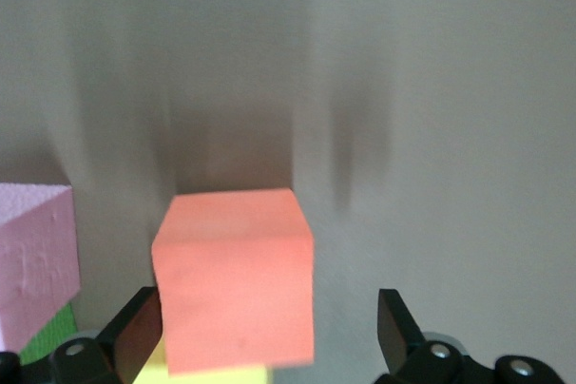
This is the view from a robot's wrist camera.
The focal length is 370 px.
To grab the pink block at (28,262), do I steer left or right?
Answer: Left.
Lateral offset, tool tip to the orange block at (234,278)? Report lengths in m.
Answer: Left: 0.012 meters.
